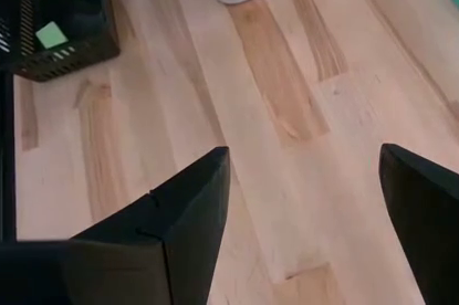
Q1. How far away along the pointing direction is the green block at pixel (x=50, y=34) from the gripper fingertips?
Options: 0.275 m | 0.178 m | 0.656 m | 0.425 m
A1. 0.275 m

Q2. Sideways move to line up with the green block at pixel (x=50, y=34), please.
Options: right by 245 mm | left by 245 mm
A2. left by 245 mm

